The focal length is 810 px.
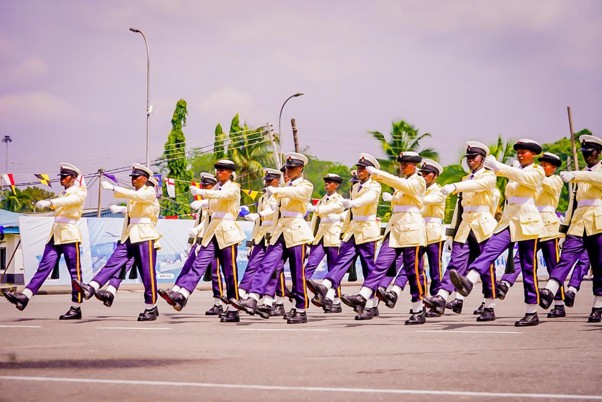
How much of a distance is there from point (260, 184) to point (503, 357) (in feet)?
162

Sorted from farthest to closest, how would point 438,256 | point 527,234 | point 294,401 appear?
point 438,256, point 527,234, point 294,401

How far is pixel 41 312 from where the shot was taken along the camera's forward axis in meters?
12.5

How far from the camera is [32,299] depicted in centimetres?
1686

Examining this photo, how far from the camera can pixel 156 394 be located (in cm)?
493

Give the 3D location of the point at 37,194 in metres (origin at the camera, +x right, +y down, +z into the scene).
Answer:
(-22.32, -0.57, 69.00)

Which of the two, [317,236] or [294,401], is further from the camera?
[317,236]

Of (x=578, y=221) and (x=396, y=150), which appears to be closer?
(x=578, y=221)

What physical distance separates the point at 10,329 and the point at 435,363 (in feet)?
16.9

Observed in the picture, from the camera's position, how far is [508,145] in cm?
4109

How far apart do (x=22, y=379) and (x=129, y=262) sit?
6.64m

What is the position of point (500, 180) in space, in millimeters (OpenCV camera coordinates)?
(10364, -1041, 42219)

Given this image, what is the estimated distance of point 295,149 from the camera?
126 feet

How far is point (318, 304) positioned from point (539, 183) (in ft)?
11.5

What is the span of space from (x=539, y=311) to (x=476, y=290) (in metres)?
8.55

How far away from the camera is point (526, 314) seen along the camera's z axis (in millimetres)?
9812

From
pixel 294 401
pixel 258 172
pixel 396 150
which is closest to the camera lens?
pixel 294 401

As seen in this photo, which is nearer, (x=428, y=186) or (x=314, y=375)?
(x=314, y=375)

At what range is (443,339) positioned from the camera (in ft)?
27.0

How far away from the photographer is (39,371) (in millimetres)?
5875

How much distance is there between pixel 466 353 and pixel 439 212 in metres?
4.87

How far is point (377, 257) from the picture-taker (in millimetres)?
10438

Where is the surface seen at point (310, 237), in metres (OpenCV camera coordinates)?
(0.13, 0.48, 10.55)
